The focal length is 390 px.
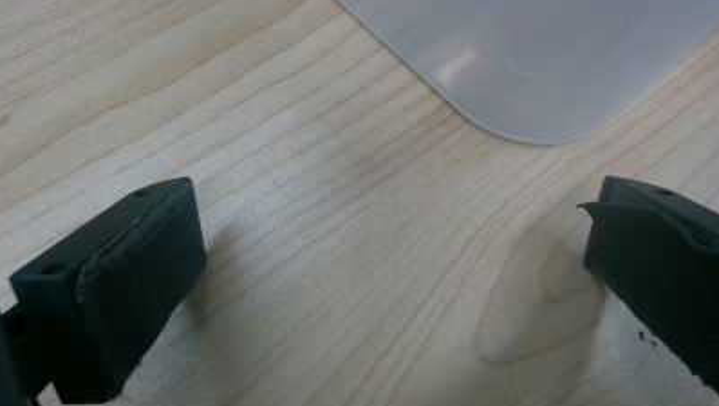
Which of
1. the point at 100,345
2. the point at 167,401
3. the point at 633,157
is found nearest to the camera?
the point at 100,345

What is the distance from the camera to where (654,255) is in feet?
0.222

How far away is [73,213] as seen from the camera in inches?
4.00

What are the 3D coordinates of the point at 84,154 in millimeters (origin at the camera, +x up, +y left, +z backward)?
(13, 75, -108)

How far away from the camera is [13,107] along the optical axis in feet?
0.372

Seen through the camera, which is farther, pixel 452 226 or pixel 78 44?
pixel 78 44

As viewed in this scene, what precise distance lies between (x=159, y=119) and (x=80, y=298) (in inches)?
2.79

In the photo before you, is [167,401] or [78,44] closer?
[167,401]

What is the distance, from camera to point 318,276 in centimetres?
9.6

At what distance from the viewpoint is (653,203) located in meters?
0.069

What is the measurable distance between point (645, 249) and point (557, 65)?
7.1 centimetres

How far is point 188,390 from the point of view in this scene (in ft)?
0.284

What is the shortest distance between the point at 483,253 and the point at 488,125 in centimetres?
3.8

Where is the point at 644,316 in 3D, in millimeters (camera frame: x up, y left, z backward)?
(-21, -53, -72)

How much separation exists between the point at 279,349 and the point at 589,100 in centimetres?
11.1

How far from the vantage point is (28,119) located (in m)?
0.112

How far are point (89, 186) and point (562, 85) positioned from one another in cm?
13.7

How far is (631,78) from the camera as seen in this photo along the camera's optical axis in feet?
0.385

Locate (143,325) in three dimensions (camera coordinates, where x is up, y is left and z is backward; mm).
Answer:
(-21, 36, -67)

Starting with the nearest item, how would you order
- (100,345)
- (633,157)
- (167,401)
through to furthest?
1. (100,345)
2. (167,401)
3. (633,157)

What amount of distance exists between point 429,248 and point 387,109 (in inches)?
1.67

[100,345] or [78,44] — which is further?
[78,44]

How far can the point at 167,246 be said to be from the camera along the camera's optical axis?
0.239 ft
